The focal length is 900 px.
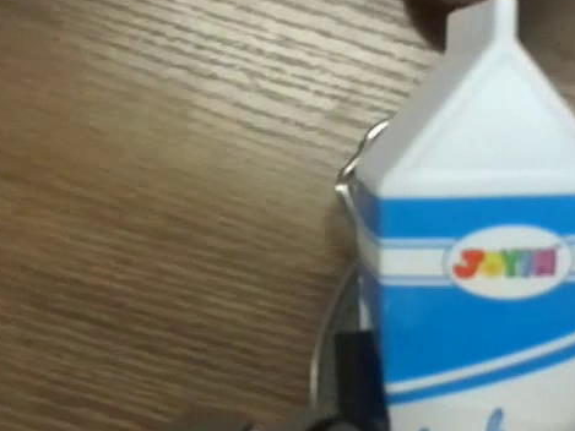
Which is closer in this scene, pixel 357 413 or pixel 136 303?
pixel 357 413

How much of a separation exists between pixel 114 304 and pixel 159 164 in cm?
4.2

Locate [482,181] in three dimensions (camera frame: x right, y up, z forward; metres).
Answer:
(0.032, 0.005, 0.146)

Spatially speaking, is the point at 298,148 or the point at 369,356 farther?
the point at 298,148

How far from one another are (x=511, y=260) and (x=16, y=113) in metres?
0.17

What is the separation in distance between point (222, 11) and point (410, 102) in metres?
0.12

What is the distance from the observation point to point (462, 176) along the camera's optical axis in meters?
0.15

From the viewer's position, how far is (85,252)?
25.7 centimetres

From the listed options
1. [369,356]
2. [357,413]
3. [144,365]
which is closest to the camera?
[357,413]

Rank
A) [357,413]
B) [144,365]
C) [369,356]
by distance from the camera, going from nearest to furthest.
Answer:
1. [357,413]
2. [369,356]
3. [144,365]

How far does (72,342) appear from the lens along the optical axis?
25.4 cm

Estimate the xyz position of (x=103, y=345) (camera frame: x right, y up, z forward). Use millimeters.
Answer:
(-52, -37, 253)

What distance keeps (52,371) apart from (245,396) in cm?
5.5

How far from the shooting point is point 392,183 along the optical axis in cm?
14.6

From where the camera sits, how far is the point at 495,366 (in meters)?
0.15

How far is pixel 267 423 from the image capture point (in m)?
0.25

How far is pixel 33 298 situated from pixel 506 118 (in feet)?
0.52

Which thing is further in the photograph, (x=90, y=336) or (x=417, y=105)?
(x=90, y=336)

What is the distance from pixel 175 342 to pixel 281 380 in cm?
3.2

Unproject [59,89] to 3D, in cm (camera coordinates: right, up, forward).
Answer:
(-6.5, 3.5, 26.4)

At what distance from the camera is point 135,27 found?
0.27 metres

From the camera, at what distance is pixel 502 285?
0.478ft

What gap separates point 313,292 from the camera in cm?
25.3
